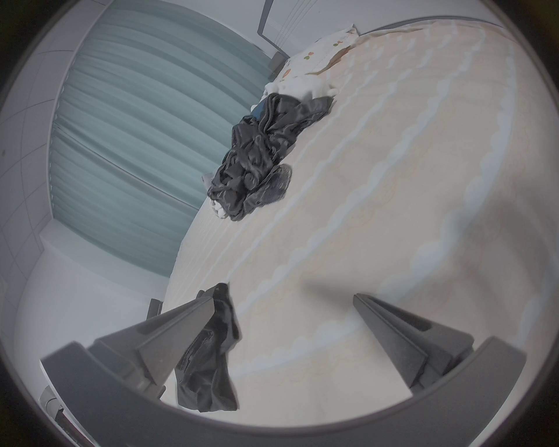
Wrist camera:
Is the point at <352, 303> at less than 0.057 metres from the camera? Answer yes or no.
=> No.
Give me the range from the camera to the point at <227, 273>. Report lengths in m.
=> Somewhere near 0.255 metres.
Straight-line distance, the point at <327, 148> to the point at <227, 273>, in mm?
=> Looks like 255 millimetres.
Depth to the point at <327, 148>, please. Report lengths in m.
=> The point at <327, 148> sits about 0.187 metres away.
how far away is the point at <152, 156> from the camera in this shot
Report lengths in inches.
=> It's about 44.6 inches away.
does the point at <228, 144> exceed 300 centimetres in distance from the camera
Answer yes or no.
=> No.
